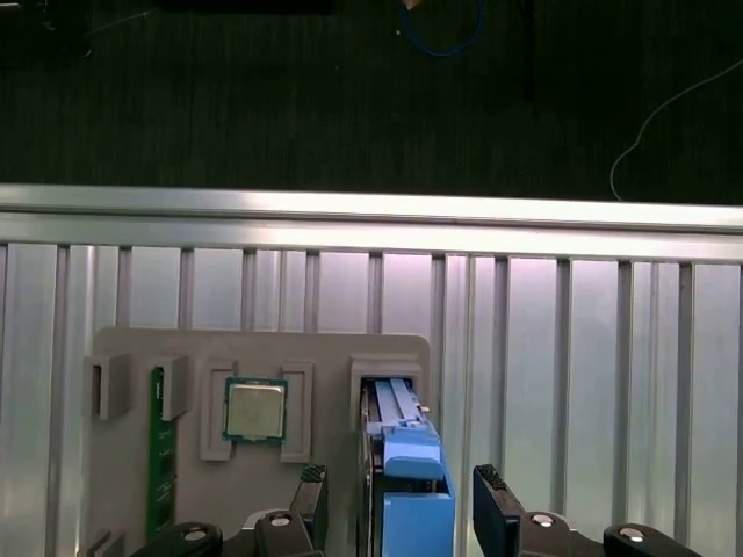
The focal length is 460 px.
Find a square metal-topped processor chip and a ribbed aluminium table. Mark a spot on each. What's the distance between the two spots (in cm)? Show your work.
Square metal-topped processor chip: at (255, 409), depth: about 26.6 cm
Ribbed aluminium table: at (579, 337), depth: about 29.1 cm
Gap in the image plane: about 20.3 cm
Depth gap = 29.1 - 26.6 = 2.5 cm
Total distance = sqrt(gap in the image plane^2 + depth gap^2) = sqrt(20.3^2 + 2.5^2) = 20.5 cm
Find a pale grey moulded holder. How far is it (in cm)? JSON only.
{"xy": [337, 349], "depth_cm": 28.0}
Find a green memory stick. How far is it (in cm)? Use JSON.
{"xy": [163, 453], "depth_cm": 26.3}
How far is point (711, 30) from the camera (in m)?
1.13
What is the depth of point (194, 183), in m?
1.10
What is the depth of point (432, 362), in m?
0.29
